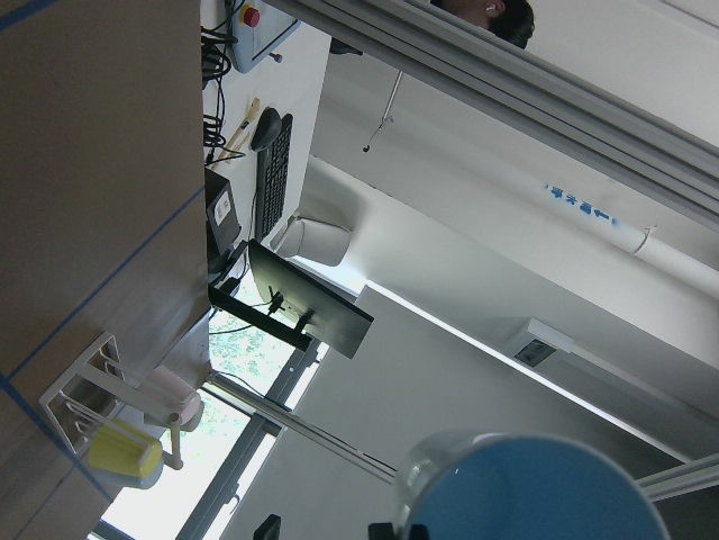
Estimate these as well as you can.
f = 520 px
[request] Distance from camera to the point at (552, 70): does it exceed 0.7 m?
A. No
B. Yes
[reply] A. No
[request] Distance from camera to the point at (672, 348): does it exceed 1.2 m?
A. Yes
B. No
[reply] A. Yes
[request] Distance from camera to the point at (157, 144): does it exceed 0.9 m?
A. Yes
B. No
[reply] B. No
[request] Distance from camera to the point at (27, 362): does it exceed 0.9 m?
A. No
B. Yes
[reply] A. No
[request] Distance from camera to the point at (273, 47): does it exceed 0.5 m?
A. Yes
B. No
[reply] A. Yes
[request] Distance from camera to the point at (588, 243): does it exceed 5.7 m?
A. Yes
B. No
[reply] B. No
